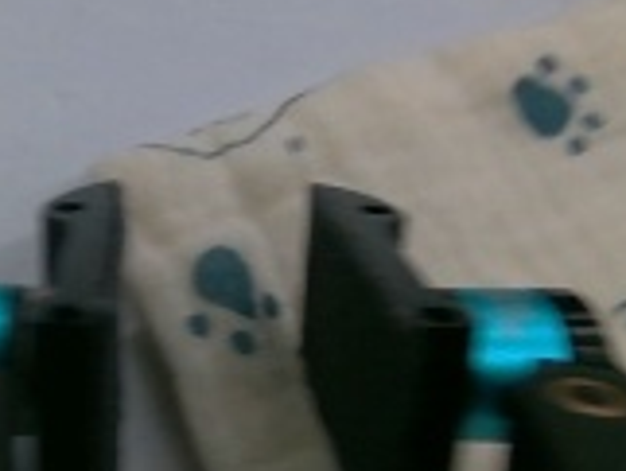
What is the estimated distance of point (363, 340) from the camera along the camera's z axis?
8.3cm

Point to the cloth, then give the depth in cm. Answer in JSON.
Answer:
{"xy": [511, 200], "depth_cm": 12.4}

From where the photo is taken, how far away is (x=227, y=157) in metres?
0.115

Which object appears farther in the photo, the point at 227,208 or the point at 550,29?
the point at 550,29

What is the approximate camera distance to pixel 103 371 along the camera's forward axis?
7.0 centimetres

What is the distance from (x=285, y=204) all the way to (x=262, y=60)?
3.9 cm

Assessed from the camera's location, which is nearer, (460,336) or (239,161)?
(460,336)

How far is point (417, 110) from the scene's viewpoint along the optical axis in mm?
130

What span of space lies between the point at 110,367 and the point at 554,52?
10.4 centimetres

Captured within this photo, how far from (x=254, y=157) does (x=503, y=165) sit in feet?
0.119

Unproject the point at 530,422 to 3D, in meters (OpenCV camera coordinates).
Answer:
(0.016, 0.015, 0.071)

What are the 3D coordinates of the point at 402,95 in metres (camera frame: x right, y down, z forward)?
(0.013, -0.021, 0.132)

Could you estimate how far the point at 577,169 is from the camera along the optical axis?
0.131 metres

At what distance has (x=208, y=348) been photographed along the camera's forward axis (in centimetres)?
9.7

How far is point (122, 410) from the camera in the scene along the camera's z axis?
89 millimetres

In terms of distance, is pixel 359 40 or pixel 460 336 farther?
pixel 359 40

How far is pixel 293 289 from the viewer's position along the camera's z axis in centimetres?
10.4

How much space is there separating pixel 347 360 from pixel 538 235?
4.5 cm
